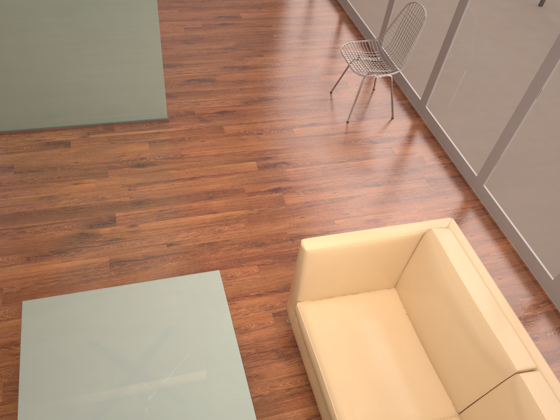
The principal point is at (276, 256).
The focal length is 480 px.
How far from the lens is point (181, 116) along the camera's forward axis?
4.11 metres

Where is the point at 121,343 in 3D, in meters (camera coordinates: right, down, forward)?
(-0.70, 0.39, 2.17)

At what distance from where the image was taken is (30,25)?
126 inches

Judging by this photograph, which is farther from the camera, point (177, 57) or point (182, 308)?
point (177, 57)

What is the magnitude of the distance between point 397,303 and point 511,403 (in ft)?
2.66

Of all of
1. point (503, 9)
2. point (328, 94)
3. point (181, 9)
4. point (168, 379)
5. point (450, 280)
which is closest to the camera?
point (168, 379)

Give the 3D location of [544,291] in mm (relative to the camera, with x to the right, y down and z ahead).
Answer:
(1861, 238, 3346)

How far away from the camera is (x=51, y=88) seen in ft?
11.7

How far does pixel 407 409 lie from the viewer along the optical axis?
2.29 meters

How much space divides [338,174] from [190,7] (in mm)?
2890

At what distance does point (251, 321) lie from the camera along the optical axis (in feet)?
9.70

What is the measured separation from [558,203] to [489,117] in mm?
874

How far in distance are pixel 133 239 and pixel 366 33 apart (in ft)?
11.7

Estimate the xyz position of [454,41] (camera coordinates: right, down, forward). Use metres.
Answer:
(1.42, -1.72, 3.85)

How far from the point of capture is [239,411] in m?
2.04

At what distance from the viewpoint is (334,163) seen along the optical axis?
3941mm

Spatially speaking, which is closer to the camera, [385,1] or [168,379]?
[168,379]

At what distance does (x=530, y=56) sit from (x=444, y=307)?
1.96 m

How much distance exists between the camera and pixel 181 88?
4345 mm

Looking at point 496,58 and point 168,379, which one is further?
point 496,58

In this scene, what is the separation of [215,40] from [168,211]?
2395 mm

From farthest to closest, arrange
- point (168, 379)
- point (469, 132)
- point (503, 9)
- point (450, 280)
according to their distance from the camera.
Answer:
point (469, 132) > point (503, 9) > point (450, 280) > point (168, 379)

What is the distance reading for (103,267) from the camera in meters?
3.09
